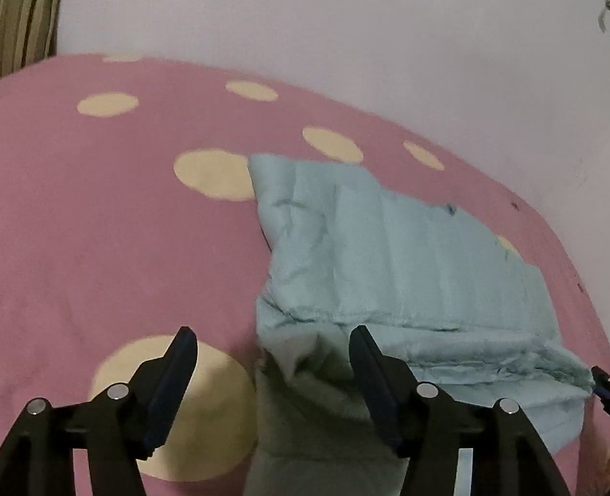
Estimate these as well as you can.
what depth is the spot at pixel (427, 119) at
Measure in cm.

About 70.8 centimetres

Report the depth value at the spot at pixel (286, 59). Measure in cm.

About 62.3 centimetres

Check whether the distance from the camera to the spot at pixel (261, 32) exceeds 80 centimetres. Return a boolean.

False

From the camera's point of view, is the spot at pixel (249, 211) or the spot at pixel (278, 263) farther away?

The spot at pixel (249, 211)

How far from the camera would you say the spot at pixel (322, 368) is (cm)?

About 17.0 centimetres

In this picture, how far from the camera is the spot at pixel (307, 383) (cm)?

About 16.3 centimetres

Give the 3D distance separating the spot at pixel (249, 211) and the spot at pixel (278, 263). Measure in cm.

About 8.8 centimetres

